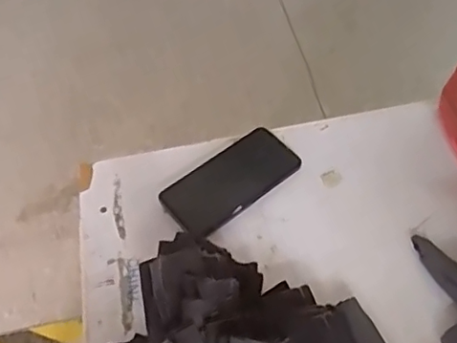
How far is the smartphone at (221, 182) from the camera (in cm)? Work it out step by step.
Edge pixels: (176, 221), (285, 144)
Real size across the view ≈ 16.0 cm
Size in pixels = √((285 − 176)² + (221 − 144)²) = 133 px
Focal length ≈ 580 px
Depth = focal length × real size / size in pixels = 580 × 16.0 / 133 = 69.8 cm
